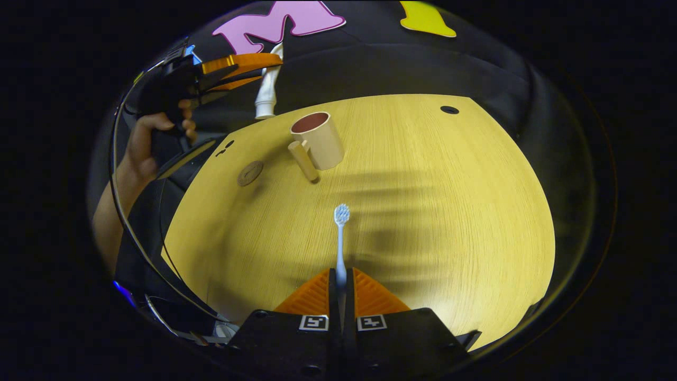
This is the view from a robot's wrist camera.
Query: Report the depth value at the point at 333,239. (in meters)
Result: Approx. 0.241 metres.
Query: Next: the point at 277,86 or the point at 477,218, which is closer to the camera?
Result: The point at 477,218.
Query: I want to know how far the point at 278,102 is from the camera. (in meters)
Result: Approx. 0.531 metres.
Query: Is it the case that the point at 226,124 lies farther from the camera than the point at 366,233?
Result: Yes.
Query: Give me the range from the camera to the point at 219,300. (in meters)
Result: Approx. 0.221 metres.
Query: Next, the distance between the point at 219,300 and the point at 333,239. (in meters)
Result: Approx. 0.302 metres.
